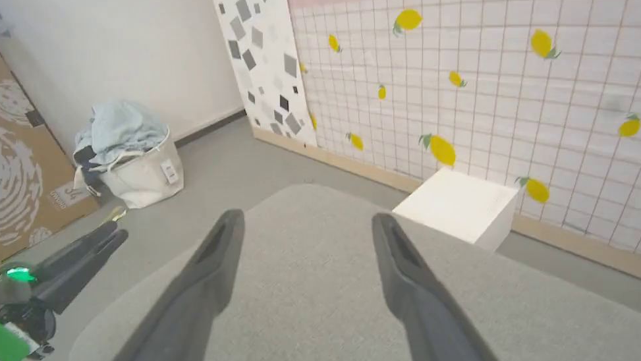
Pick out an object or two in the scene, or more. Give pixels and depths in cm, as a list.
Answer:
- laundry bag [129, 159]: 129.4 cm

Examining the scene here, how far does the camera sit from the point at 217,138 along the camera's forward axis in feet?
6.062

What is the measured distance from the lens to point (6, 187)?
1.190m

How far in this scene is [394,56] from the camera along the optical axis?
888 millimetres

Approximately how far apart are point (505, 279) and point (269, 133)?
1.338 metres

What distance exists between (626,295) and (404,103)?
651 mm

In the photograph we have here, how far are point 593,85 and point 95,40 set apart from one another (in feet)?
5.825

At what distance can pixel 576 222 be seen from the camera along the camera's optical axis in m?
0.752

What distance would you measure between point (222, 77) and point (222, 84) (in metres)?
0.042

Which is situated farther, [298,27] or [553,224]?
[298,27]

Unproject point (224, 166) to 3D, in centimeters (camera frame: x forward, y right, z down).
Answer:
(153.1, -46.0, -6.4)

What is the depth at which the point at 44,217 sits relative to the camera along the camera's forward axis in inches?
51.55

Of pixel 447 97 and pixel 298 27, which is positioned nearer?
pixel 447 97

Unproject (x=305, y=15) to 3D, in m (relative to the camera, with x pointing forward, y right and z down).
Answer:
(1.043, -0.048, -0.525)

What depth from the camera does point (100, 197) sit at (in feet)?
4.946

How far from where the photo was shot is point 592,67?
606mm

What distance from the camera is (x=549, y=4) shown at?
1.991ft

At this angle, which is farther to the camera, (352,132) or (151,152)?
(151,152)
